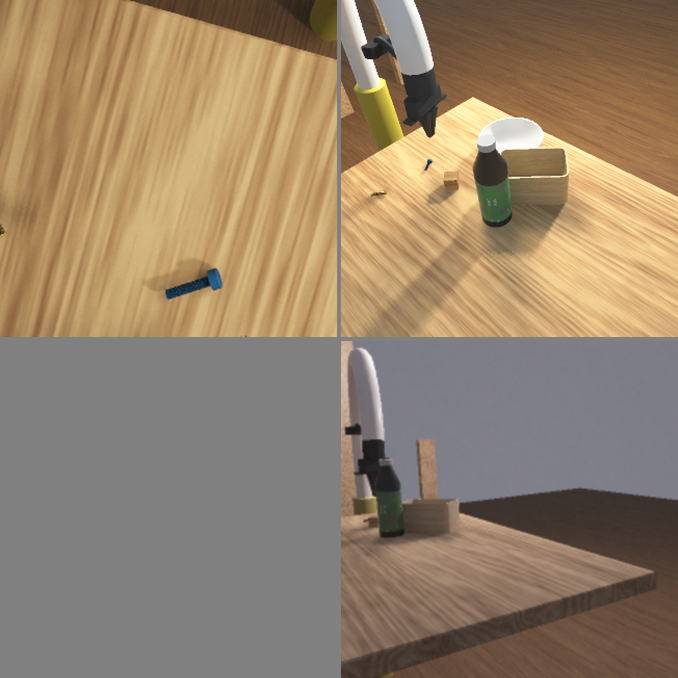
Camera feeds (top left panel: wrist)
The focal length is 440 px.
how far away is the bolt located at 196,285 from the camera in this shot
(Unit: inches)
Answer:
9.2 in
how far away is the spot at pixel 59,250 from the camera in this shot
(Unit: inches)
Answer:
10.1 in
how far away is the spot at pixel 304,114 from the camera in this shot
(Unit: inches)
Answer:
9.1 in
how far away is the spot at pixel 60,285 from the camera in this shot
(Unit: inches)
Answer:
10.1 in
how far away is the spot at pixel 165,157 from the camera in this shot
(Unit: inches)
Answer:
9.6 in
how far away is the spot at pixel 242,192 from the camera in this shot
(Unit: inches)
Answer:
9.3 in
